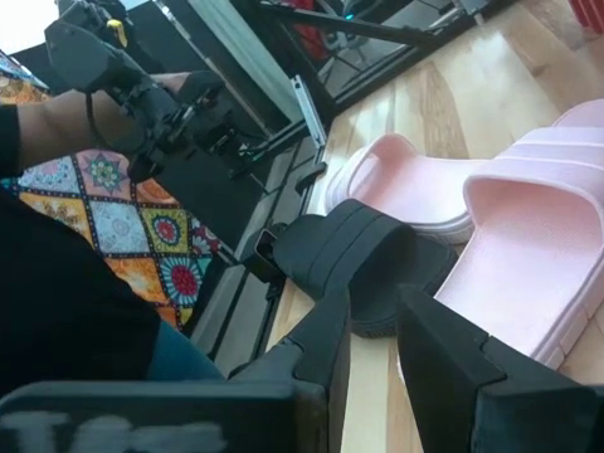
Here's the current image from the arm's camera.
Q: Say the depth of the multicoloured diamond-patterned cloth seen at (134, 214).
A: It's about 105.7 inches away.
Q: Which is further off, point (174, 252) or point (517, 256)?
A: Point (174, 252) is farther.
Q: Check whether the distance from the camera to point (451, 327) is below 2 inches.
A: nope
Q: how far is the multicoloured diamond-patterned cloth seen at (134, 214) from point (517, 256) in real life
A: Around 107.1 inches, point to point.
Q: Need to know how much deeper point (283, 307) is than point (497, 237).
A: Roughly 6.6 inches.
Q: Could you figure out which of point (595, 52) and point (437, 409) is farther away?
A: Point (595, 52) is deeper.
